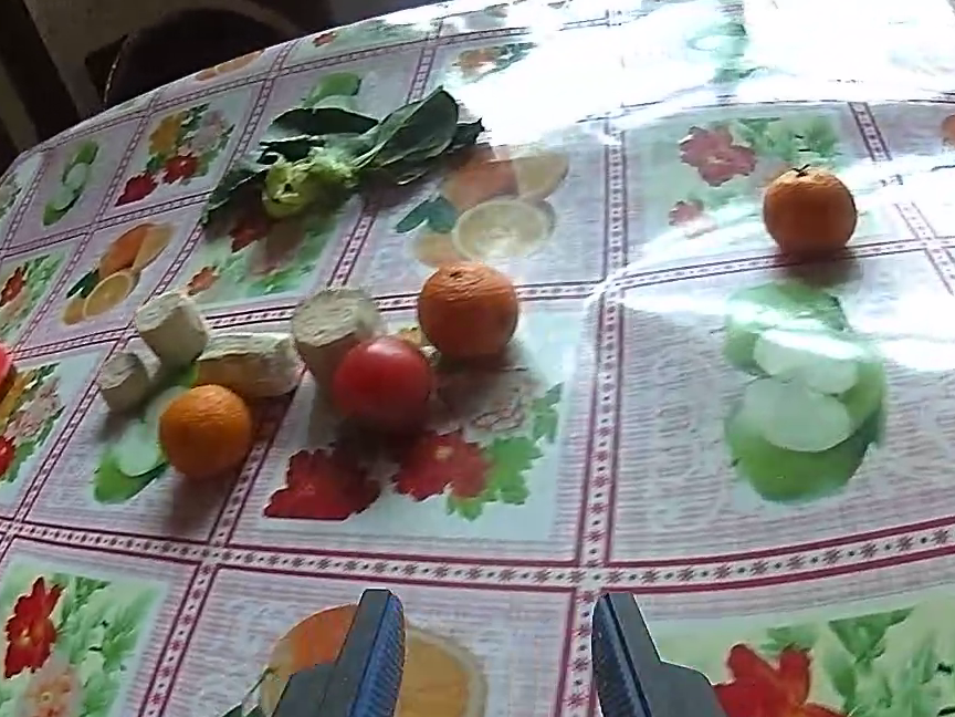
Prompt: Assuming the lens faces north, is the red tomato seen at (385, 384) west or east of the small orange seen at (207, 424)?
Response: East

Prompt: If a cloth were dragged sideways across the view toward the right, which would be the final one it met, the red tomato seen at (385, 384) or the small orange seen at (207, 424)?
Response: The red tomato

